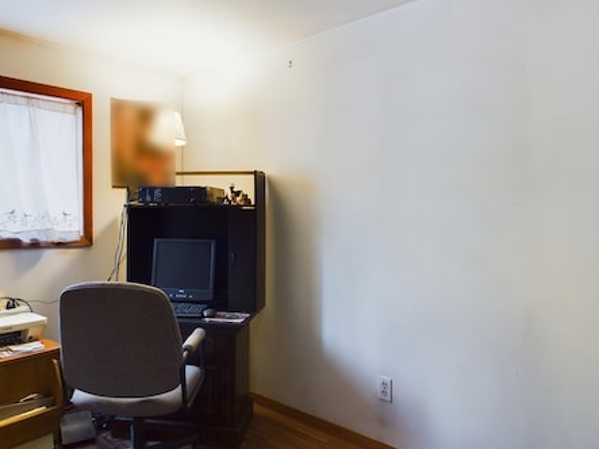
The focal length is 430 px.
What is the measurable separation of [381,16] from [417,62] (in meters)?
0.36

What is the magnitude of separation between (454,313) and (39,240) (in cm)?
243

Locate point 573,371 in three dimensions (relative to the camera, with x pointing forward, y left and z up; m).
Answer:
(1.95, -1.11, -0.59)

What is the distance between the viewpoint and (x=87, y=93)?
9.18ft

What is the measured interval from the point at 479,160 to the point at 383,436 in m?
1.55

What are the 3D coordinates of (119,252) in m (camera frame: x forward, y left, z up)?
(3.04, 1.33, -0.20)

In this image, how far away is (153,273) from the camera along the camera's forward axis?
108 inches

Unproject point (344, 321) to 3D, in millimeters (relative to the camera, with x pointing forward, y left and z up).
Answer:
(2616, -249, -563)

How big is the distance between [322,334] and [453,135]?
4.50 feet

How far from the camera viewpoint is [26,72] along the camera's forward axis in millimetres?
2493

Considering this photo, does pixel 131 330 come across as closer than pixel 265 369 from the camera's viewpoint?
Yes

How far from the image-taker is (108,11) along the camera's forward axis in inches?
87.3

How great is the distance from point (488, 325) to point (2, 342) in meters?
2.45

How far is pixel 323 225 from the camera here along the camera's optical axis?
267 cm

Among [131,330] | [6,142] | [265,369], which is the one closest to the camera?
[131,330]

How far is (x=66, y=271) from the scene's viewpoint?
275 centimetres

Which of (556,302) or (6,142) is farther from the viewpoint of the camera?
(6,142)

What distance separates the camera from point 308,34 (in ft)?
8.72

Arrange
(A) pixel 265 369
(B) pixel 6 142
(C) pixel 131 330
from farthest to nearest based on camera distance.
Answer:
(A) pixel 265 369 → (B) pixel 6 142 → (C) pixel 131 330

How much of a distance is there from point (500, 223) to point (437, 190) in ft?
1.07

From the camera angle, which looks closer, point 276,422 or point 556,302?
point 556,302

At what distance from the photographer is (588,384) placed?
1922 millimetres

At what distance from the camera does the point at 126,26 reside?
241cm
